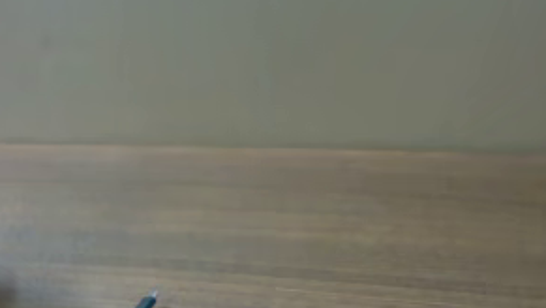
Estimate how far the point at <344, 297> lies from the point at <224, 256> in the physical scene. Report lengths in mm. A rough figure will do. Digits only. 109
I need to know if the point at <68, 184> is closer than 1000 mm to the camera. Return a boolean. True
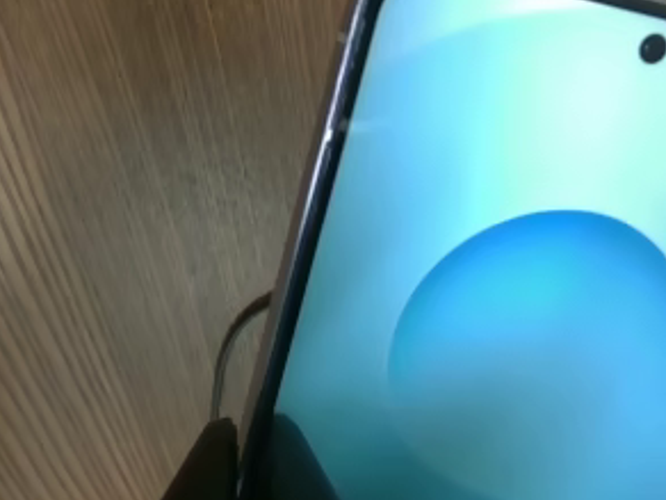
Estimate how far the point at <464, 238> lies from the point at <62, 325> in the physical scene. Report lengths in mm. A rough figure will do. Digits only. 284
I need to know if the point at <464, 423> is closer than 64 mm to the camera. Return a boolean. False
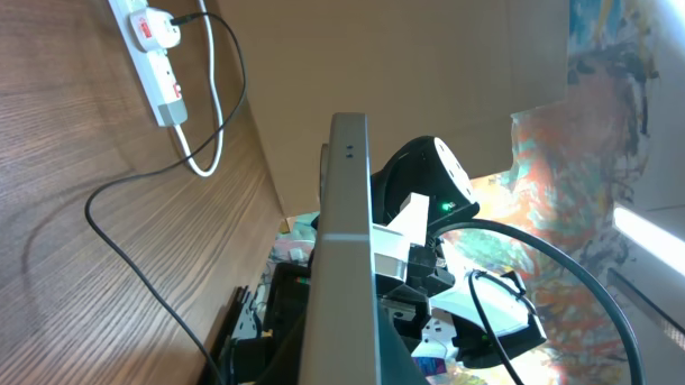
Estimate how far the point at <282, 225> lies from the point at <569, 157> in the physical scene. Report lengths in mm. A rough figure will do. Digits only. 2440
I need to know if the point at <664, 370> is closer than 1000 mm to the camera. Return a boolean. False
